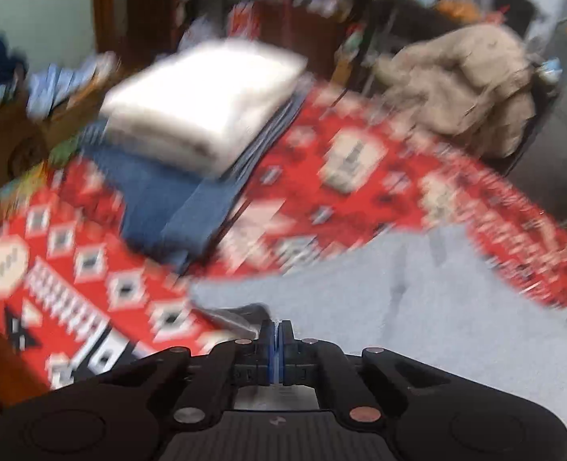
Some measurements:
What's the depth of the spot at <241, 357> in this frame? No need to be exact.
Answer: 0.10 meters
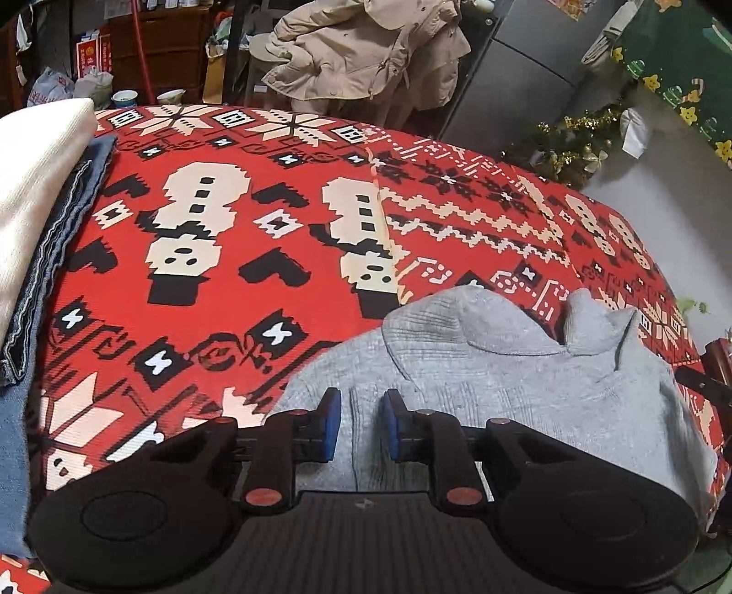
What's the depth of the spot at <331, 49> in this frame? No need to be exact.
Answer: 0.63 meters
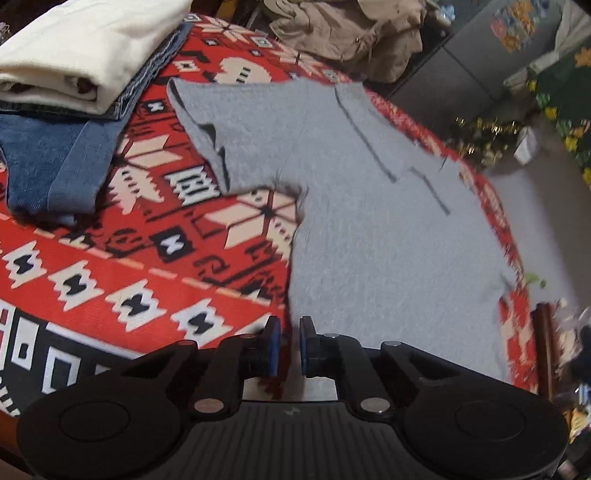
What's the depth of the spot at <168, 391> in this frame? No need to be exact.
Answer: 0.06 meters
